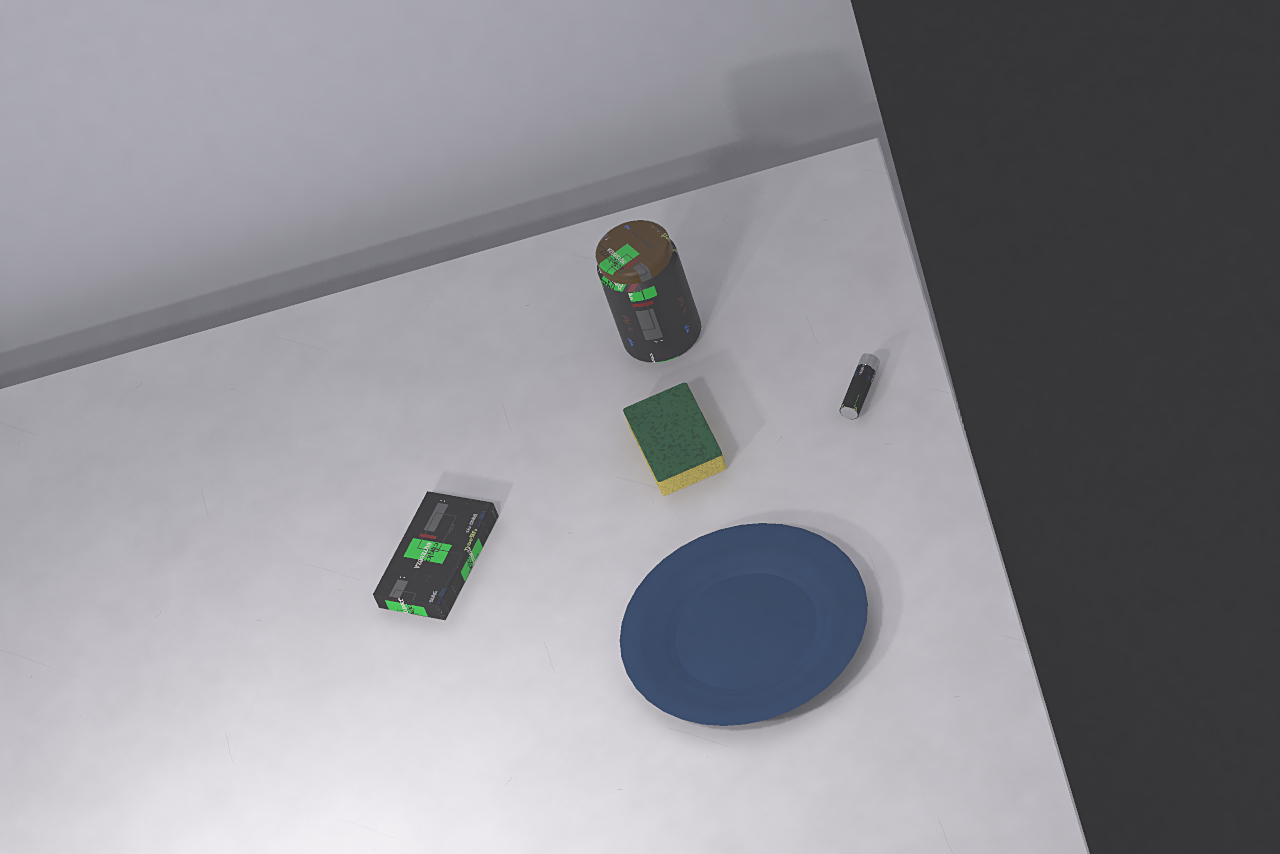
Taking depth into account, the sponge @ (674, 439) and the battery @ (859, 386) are 18 cm apart.
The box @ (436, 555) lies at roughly 336 cm from the camera.
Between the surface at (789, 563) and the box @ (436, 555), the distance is 33 cm.
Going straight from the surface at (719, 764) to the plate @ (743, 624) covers 15 cm.
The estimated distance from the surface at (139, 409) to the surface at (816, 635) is 77 cm.
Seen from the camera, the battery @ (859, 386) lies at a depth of 338 cm.
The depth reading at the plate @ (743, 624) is 325 cm.
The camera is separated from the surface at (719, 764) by 316 cm.
